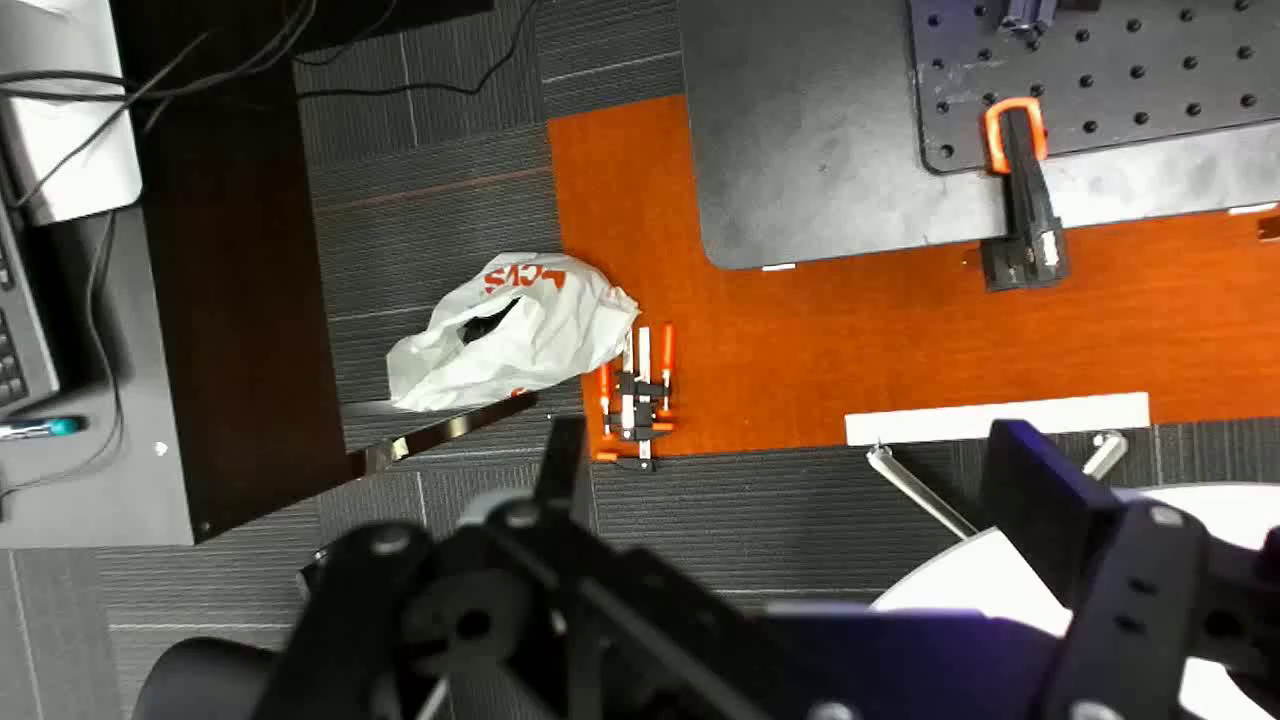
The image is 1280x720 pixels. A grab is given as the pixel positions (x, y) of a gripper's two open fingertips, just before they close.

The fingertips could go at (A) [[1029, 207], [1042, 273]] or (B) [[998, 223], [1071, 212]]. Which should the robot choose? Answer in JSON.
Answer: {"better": "B", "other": "too_narrow"}

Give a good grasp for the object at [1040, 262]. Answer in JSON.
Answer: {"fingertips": [[990, 196], [1059, 184]]}

